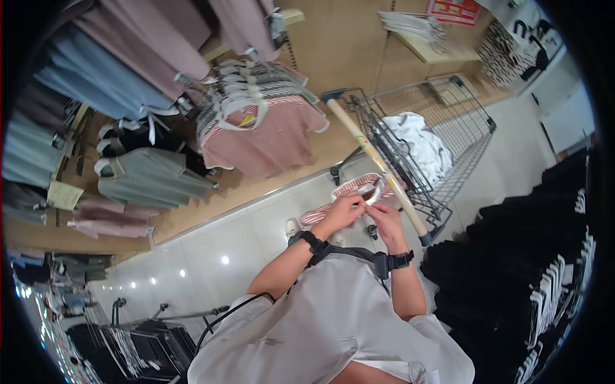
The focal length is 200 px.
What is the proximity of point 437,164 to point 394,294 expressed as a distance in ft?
2.31

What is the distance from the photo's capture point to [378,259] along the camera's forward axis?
431 millimetres

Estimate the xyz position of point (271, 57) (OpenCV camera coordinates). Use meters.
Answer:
(-0.067, -0.289, 0.347)

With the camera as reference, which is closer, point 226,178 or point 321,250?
point 321,250

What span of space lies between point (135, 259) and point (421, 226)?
2650mm

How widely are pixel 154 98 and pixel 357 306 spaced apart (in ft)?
1.91

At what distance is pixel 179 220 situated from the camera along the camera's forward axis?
1.53 metres

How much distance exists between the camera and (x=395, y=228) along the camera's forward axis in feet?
1.40

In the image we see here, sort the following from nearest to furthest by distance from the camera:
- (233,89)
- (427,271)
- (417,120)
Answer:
(233,89) < (417,120) < (427,271)

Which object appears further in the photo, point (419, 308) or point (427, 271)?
point (427, 271)

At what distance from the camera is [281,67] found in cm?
71.6

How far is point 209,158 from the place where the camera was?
31.53 inches

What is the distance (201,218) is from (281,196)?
741 mm

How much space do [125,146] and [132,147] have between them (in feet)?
0.13

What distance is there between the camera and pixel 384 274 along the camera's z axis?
0.42 m

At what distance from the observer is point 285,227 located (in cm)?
140.4

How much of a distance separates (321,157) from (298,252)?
1.05 meters

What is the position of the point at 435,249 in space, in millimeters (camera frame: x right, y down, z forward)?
(1009, 437, 1199)

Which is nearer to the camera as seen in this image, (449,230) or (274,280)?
(274,280)

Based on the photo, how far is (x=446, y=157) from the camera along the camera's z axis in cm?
77.7

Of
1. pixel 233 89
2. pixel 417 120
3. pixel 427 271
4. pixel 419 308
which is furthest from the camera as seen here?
pixel 427 271

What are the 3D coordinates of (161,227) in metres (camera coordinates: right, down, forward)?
(-1.373, 0.345, 1.536)

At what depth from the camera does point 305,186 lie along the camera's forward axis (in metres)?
1.46
